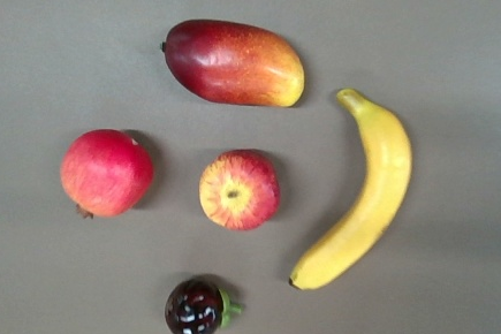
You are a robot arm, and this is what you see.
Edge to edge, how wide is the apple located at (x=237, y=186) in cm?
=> 6.7 centimeters
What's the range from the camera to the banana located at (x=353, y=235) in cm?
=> 40.0 centimeters
